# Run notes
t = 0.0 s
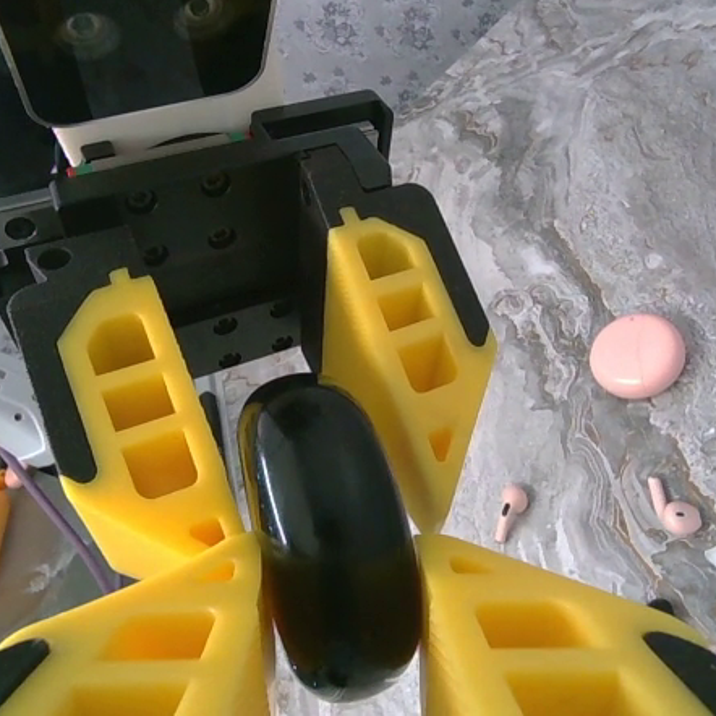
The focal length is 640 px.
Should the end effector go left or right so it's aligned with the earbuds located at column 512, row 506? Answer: Relative to the end effector, the earbuds located at column 512, row 506 falls on the right.
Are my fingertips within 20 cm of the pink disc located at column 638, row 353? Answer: No
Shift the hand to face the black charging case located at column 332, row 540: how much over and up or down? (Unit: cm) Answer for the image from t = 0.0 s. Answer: The sideways and vertical offset from the gripper's axis to the black charging case located at column 332, row 540 is 0.2 cm to the left and 1.5 cm up.
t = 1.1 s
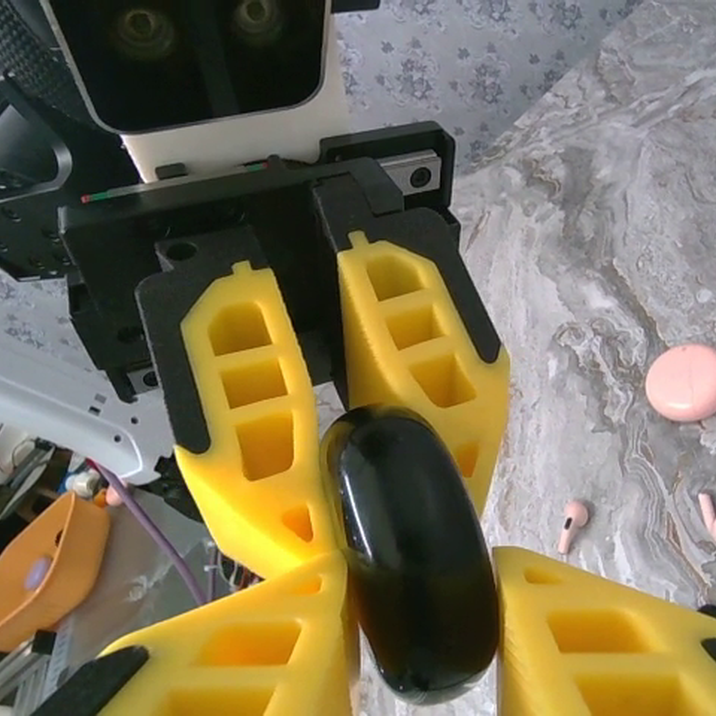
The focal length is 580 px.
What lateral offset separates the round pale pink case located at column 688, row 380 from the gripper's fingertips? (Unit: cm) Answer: Measured sideways from the fingers, the position of the round pale pink case located at column 688, row 380 is 16.0 cm to the right.
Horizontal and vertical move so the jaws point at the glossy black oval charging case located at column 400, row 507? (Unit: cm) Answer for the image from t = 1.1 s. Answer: The in-plane displacement between the gripper axis and the glossy black oval charging case located at column 400, row 507 amounts to 0.3 cm to the left and 1.9 cm up.
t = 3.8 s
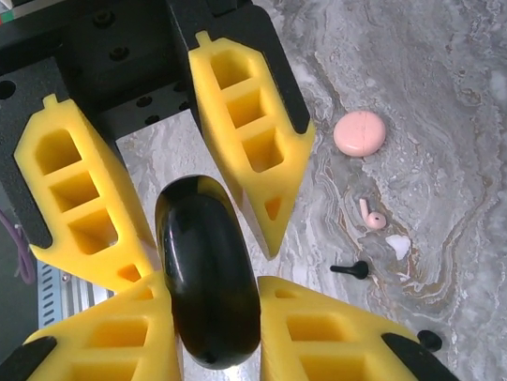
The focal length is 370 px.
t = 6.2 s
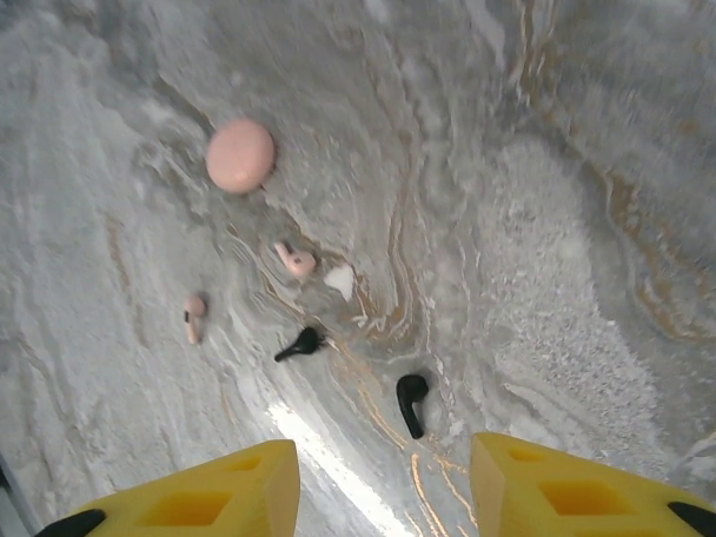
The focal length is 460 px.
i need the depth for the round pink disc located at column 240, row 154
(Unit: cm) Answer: From the viewpoint of this photo, the round pink disc located at column 240, row 154 is 29.5 cm away.
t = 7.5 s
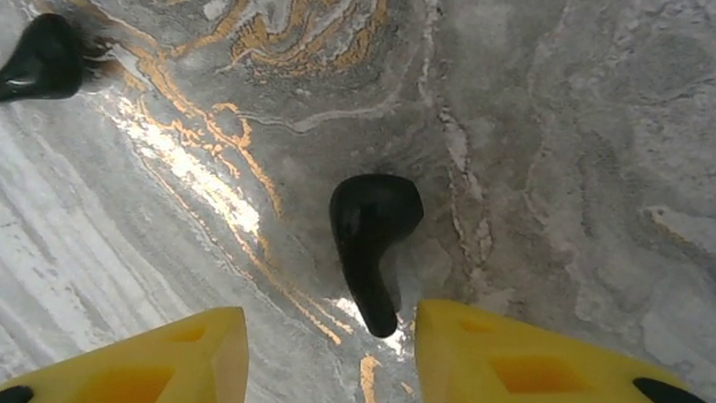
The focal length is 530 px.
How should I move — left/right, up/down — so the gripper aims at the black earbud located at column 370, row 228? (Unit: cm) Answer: Aiming the tool tip at the black earbud located at column 370, row 228 without moving forward requires 0.7 cm to the right and 1.8 cm up.
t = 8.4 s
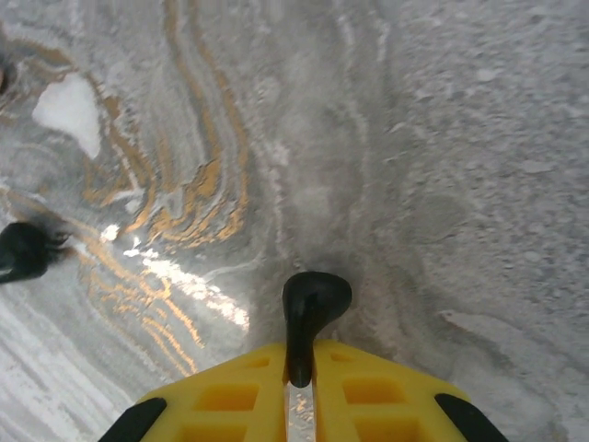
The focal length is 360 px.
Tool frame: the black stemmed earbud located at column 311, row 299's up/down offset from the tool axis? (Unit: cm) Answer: The gripper's vertical error to the black stemmed earbud located at column 311, row 299, expressed in its own frame, is 1.8 cm up.
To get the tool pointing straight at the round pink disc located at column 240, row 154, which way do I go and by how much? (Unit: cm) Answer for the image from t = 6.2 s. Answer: The sideways and vertical offset from the gripper's axis to the round pink disc located at column 240, row 154 is 8.9 cm to the left and 2.1 cm up.
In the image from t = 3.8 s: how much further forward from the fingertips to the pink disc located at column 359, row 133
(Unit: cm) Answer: Along where the gripper points, the separation between its tips and the pink disc located at column 359, row 133 is 26.6 cm.
